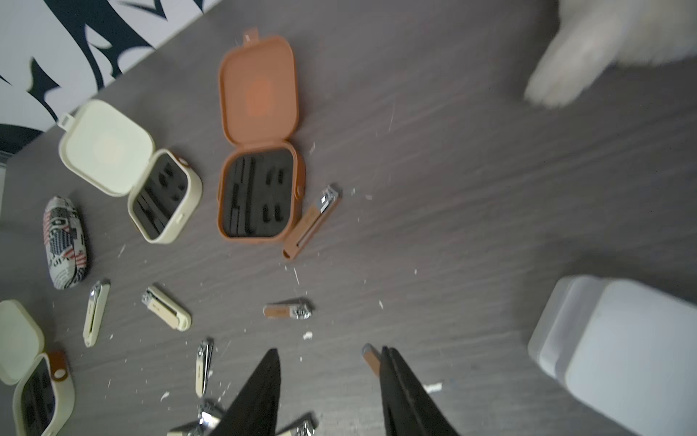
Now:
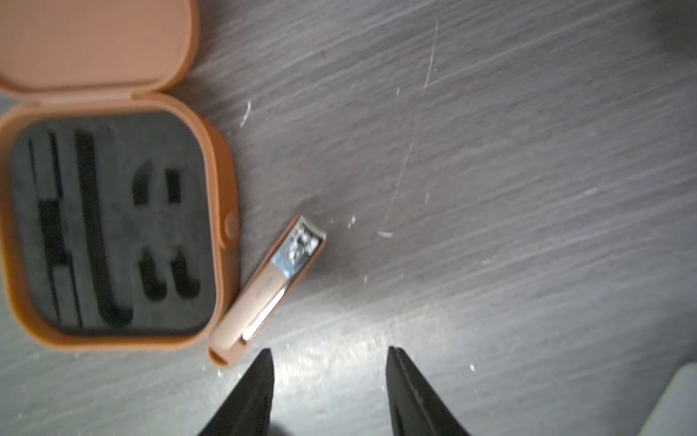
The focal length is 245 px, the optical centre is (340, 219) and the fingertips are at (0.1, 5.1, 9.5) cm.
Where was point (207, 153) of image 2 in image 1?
[295, 160]
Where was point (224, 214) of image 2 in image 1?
[298, 186]
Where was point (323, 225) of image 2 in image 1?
[336, 189]
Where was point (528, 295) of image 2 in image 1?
[447, 228]
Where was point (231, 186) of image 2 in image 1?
[302, 175]
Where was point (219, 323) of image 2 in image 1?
[288, 233]
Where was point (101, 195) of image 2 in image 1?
[254, 181]
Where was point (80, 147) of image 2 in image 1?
[251, 163]
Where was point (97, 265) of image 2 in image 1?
[247, 208]
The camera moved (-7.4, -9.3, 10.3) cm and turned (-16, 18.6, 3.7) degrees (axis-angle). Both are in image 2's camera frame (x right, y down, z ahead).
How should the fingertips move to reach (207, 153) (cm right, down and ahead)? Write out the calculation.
Same point in image 1: (295, 160)
Lens distortion: small, but non-square pixels can throw off triangulation
Depth ~ 10.4 cm
Right of the camera ~ -5.6 cm
Down from the camera ~ -2.6 cm
Offset = (right, down, depth) - fingertips = (-5.6, -2.6, 10.4) - (0.1, 5.1, 9.5) = (-5.7, -7.7, 0.9) cm
Between the fingers? no
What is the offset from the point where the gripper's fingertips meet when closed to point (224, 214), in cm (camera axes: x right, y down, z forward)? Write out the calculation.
Same point in image 1: (298, 186)
Lens distortion: small
Without the rotation = (298, 186) rotated by (16, -18.6, -3.7) degrees = (194, 108)
Parallax in y = 108 - 214 = -106 px
Pixels from centre = 108 - 219 = -111 px
Depth = (focal length * move down - pixels from centre * move ahead) / parallax = (245 * (-9.3) - (-111) * 10.3) / (-106) = (-2278.5 - (-1143.3)) / (-106) = -1135.2 / (-106) = 10.7 cm
Right of the camera = (x - centre x) * depth / focal length = (224 - 340) * 10.7 / 245 = -5.1 cm
Down from the camera = (y - centre y) * depth / focal length = (214 - 219) * 10.7 / 245 = -0.2 cm
Offset = (right, down, depth) - fingertips = (-5.1, -0.2, 10.7) - (0.1, 5.1, 9.5) = (-5.2, -5.3, 1.2) cm
Between the fingers? no
